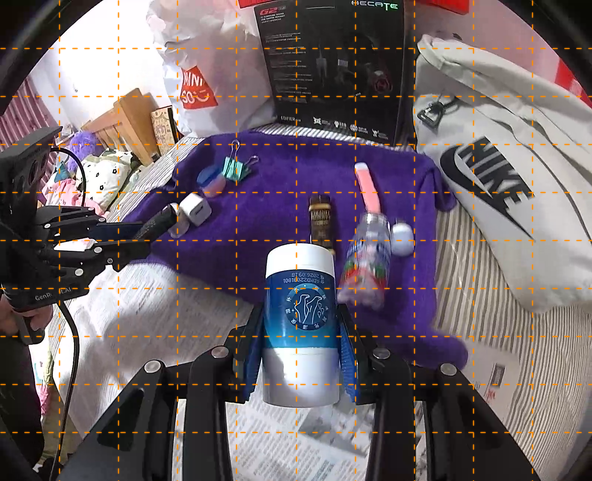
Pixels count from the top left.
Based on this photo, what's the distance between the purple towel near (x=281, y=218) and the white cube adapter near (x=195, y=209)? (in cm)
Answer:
Looks like 10.3 cm.
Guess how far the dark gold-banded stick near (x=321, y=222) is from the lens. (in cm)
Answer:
Roughly 22.2 cm.
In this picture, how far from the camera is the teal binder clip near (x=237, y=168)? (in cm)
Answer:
28.2 cm, roughly.
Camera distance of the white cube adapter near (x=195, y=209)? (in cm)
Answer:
Somewhere near 24.3 cm.
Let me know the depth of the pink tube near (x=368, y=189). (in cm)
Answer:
The depth is 23.7 cm.
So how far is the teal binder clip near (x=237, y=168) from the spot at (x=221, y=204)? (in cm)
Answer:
My estimate is 5.4 cm.
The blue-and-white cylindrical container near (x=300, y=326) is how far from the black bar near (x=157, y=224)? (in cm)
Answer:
Approximately 15.2 cm.
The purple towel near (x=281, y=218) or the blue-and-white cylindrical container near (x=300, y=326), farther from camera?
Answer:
It would be the purple towel.
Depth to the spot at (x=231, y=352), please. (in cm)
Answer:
Its depth is about 7.7 cm.
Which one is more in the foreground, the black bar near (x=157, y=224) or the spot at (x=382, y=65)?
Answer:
The black bar near (x=157, y=224) is nearer.
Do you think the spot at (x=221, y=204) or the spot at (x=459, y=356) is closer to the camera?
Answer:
The spot at (x=459, y=356).
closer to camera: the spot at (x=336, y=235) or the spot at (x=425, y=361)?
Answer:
That's the spot at (x=425, y=361).
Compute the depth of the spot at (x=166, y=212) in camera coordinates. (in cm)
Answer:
I'd say 16.8 cm.
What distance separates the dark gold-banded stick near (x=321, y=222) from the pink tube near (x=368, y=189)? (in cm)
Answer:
approx 6.9 cm
